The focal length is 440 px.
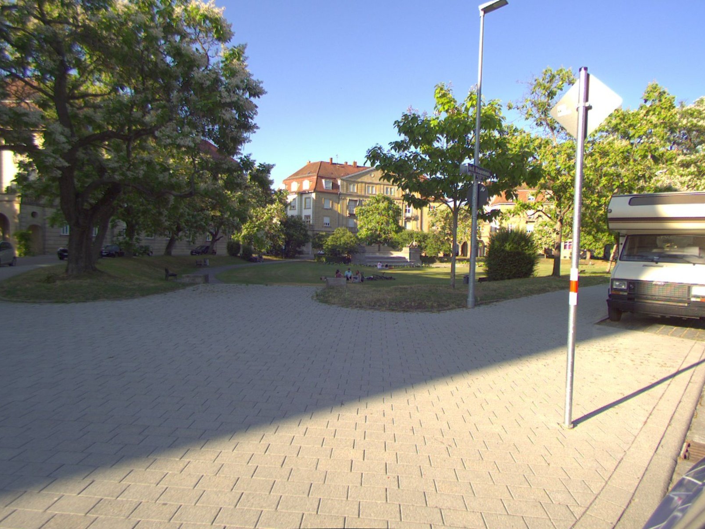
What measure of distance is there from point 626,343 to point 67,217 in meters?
15.7

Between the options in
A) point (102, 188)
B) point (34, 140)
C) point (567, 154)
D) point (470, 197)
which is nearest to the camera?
point (470, 197)

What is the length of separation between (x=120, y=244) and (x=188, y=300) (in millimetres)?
25243

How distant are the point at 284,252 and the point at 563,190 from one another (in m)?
50.7

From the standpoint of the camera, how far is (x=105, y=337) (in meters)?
6.31

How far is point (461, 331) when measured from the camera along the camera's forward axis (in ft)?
25.0

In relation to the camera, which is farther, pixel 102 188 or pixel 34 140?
pixel 102 188

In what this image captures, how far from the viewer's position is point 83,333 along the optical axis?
654 cm

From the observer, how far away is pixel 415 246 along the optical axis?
7843 cm

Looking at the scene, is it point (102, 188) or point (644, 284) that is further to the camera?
point (102, 188)

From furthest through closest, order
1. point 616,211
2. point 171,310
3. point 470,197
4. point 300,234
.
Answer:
point 300,234, point 470,197, point 616,211, point 171,310

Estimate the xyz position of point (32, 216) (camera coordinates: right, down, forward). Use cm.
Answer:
(-3662, -531, 4949)

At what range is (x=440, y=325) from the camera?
317 inches

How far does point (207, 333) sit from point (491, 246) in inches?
771

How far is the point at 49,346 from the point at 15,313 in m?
3.27

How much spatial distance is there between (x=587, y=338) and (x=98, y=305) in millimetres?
9457

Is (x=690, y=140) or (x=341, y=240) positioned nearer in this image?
(x=690, y=140)

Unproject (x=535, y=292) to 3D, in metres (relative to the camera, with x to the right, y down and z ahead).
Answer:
(6.23, 0.90, 15.02)

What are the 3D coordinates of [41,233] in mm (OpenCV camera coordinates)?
(-35550, -3377, 49354)

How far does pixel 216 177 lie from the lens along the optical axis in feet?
50.4

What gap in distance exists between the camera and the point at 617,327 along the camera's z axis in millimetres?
8664

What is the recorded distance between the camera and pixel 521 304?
1135 centimetres

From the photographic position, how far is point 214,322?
7.68m
